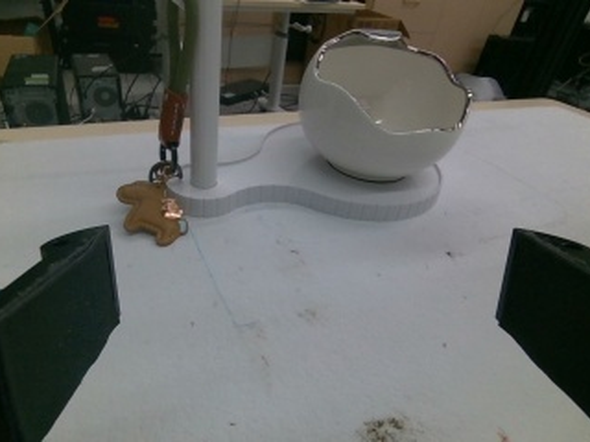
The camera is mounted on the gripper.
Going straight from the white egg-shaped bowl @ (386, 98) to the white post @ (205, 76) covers eight inches.
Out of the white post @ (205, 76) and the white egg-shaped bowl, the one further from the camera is the white egg-shaped bowl.
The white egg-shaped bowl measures five inches across.
